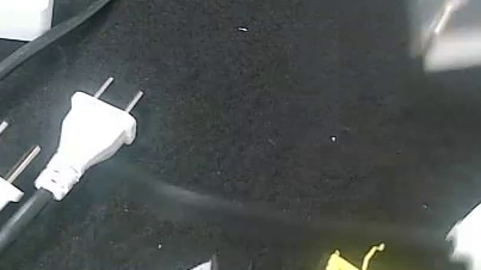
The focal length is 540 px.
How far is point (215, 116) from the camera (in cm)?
22.3
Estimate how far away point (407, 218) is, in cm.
21.9
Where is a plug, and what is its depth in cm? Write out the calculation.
Location: (97, 128)
Endpoints: (61, 128), (114, 152)
Span in pixels = √((114 - 61)² + (152 - 128)²) = 58 px
Physical span ≈ 2.1 cm
Distance from the camera = focal length × physical span / span in pixels = 540 × 2.1 / 58 = 19.6 cm
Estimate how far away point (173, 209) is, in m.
0.20
